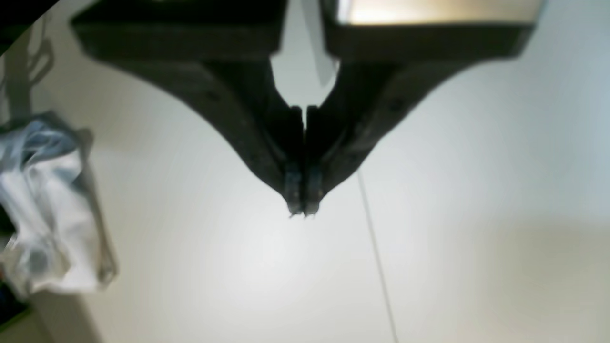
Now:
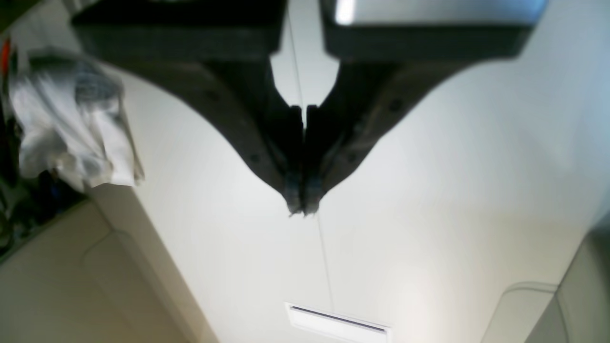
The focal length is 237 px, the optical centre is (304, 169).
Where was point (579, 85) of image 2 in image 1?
out of view
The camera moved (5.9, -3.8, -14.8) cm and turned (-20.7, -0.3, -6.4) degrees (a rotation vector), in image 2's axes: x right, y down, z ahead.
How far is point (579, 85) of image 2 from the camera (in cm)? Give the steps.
Same point in image 1: out of view, so can't triangulate
Depth by eye ≈ 21.6 cm
